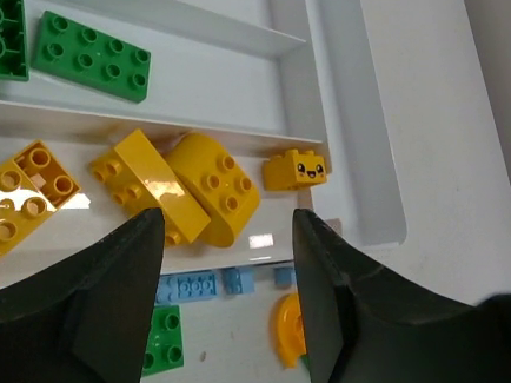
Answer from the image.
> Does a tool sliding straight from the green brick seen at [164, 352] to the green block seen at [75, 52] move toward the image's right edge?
no
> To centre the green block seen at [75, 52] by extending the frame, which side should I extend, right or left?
left
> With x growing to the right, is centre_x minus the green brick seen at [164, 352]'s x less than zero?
no
